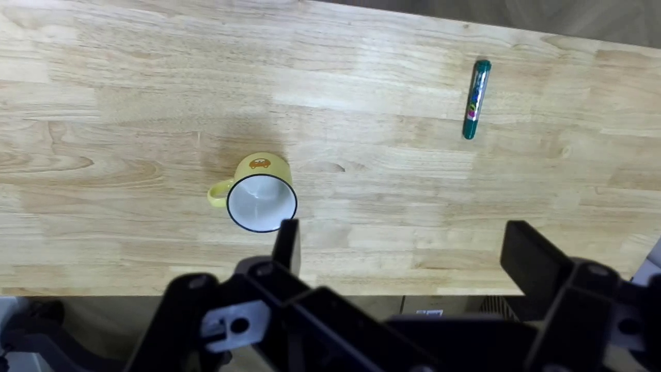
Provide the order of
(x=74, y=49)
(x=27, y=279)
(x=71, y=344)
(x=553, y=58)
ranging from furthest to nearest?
1. (x=71, y=344)
2. (x=27, y=279)
3. (x=553, y=58)
4. (x=74, y=49)

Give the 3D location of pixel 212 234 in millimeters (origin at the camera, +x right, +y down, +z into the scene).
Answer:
(-202, 79, 641)

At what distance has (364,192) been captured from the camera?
0.64 m

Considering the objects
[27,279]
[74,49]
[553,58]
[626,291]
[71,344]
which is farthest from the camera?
[71,344]

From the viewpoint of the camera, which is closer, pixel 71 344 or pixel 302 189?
pixel 302 189

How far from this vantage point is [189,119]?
1.765 feet

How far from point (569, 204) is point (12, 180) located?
925mm

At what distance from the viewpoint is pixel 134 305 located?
5.368 ft

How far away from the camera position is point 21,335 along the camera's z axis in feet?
4.42

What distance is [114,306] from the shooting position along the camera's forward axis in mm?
1622

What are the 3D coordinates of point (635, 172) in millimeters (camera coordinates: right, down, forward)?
(554, -29, 692)

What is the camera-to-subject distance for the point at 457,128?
0.60 meters

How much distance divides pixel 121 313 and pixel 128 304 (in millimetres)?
63

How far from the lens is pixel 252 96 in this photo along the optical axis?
21.01 inches

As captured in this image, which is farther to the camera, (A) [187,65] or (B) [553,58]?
(B) [553,58]

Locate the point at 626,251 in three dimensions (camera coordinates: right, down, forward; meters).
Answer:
(0.619, 0.134, 0.796)

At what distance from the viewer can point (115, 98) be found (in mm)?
511

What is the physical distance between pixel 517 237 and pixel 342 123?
0.44 meters

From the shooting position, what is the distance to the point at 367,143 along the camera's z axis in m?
0.59

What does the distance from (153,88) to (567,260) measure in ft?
1.72

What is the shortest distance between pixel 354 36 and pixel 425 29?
98mm

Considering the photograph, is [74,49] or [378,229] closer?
[74,49]

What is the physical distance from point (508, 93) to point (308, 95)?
12.12 inches
